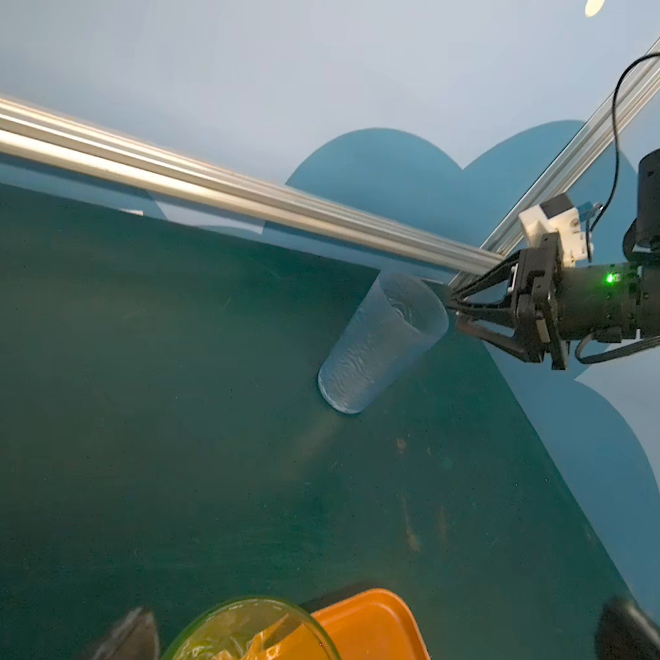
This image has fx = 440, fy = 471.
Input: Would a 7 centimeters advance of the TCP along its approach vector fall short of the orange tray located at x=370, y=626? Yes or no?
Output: yes
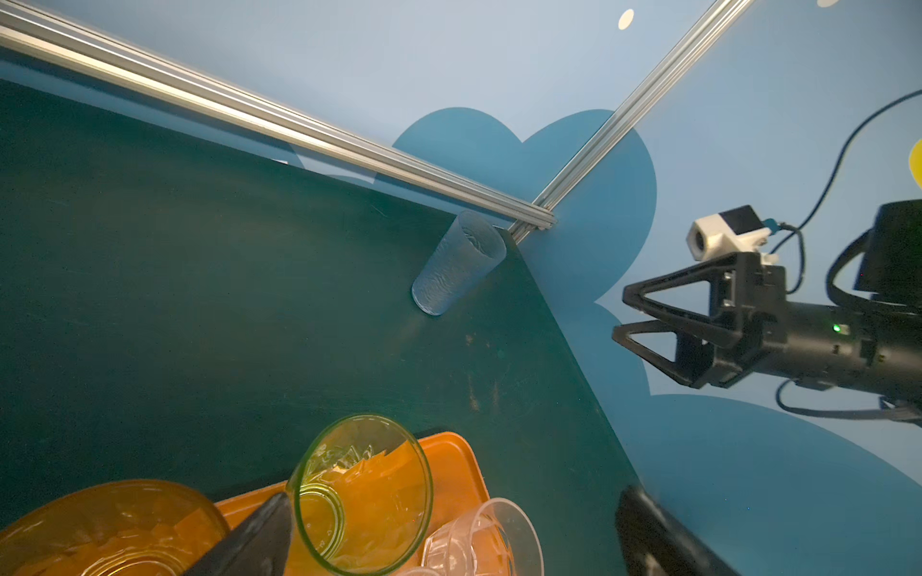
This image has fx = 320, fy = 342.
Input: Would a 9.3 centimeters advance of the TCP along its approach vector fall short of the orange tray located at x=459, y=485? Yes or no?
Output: yes
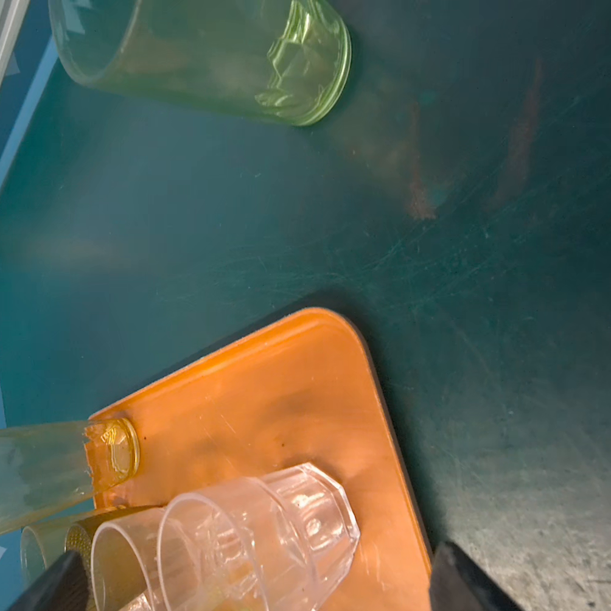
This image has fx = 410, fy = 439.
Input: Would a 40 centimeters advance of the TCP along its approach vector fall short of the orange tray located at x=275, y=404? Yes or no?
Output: no
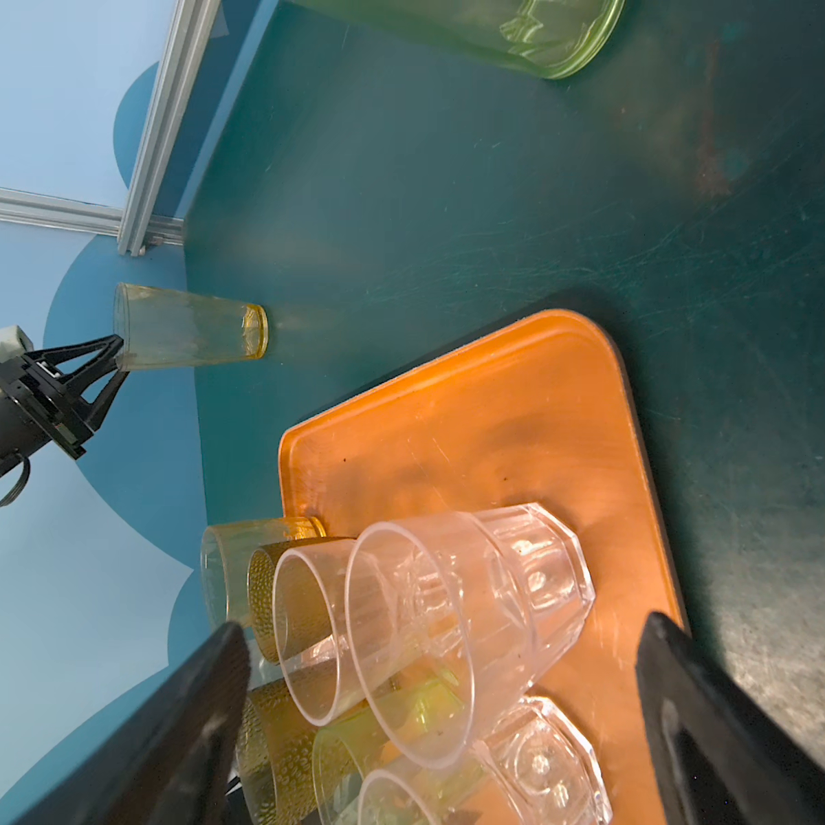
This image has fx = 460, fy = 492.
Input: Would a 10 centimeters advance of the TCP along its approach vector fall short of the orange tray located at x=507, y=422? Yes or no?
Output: yes
